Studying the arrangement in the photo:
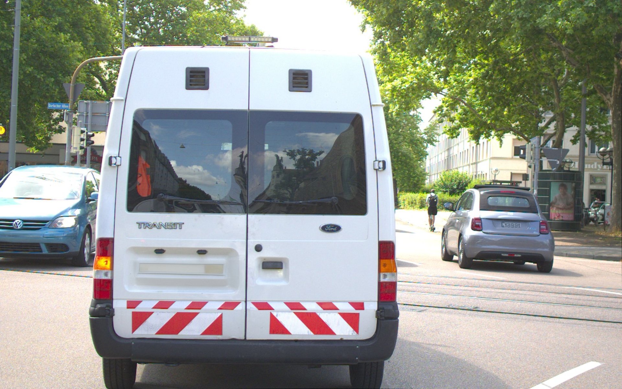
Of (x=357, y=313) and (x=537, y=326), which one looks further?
(x=537, y=326)

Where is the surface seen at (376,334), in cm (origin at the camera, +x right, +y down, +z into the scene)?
(42, 88, 683)

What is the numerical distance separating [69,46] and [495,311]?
4191 cm

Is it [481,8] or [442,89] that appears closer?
[481,8]

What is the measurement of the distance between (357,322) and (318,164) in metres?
2.78

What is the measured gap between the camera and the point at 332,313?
681 cm

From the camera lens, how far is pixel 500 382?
27.3 ft

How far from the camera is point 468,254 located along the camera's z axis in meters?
20.7

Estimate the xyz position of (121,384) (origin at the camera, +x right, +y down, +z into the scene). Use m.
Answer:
(-1.22, 1.26, 7.22)

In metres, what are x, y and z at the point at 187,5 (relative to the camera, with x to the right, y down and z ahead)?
(-8.11, -12.28, 74.28)

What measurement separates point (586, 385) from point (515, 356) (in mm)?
1321

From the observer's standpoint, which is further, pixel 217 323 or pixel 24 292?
pixel 24 292

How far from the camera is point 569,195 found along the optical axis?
50016 mm

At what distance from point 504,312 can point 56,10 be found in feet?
160

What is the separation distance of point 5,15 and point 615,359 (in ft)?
162

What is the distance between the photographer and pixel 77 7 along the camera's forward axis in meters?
58.6

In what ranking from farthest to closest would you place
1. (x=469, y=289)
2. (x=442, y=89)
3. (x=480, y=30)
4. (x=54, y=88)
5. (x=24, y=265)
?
1. (x=442, y=89)
2. (x=54, y=88)
3. (x=480, y=30)
4. (x=24, y=265)
5. (x=469, y=289)

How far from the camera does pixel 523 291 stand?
51.4 ft

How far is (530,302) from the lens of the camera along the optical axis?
1406cm

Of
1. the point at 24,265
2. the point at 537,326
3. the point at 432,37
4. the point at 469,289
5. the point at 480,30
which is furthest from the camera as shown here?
the point at 480,30

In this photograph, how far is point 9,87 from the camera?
51.0m

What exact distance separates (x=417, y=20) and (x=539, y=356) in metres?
26.8

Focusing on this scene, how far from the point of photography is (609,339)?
434 inches
